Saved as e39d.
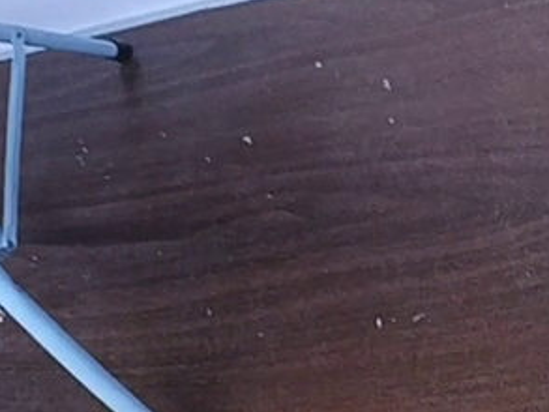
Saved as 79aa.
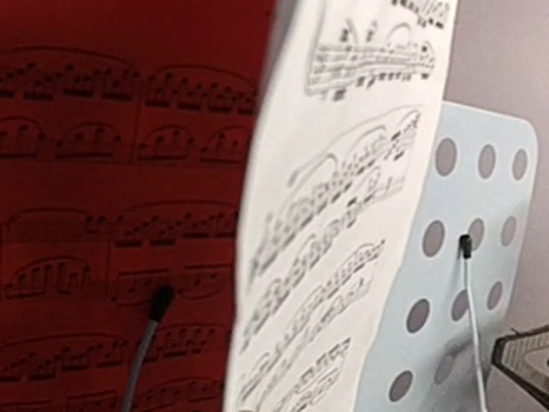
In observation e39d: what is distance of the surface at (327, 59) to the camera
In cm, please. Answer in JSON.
{"value_cm": 49.5}

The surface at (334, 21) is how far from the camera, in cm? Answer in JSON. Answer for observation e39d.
{"value_cm": 51.6}

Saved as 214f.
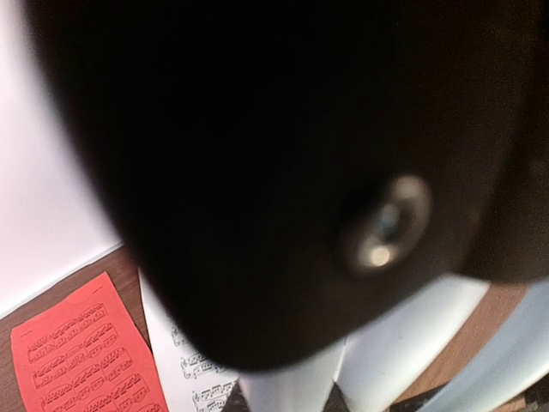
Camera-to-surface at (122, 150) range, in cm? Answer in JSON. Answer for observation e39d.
{"value_cm": 48.9}

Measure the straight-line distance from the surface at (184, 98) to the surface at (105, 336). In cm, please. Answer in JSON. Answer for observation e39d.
{"value_cm": 20.4}

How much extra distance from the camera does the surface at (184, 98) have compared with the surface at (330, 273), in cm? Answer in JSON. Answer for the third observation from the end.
{"value_cm": 10.9}

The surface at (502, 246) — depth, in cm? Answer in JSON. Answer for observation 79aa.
{"value_cm": 34.0}

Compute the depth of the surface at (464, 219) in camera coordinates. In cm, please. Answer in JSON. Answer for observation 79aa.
{"value_cm": 30.5}

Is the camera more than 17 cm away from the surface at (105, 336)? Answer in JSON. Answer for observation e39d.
{"value": true}

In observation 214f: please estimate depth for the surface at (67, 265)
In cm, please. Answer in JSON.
{"value_cm": 41.3}

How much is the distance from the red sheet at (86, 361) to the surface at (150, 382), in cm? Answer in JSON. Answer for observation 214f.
{"value_cm": 10.4}

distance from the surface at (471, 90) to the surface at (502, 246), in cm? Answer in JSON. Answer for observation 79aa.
{"value_cm": 37.2}

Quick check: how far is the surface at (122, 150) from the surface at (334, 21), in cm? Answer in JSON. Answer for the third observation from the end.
{"value_cm": 20.5}

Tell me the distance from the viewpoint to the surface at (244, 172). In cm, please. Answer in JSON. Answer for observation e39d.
{"value_cm": 45.3}

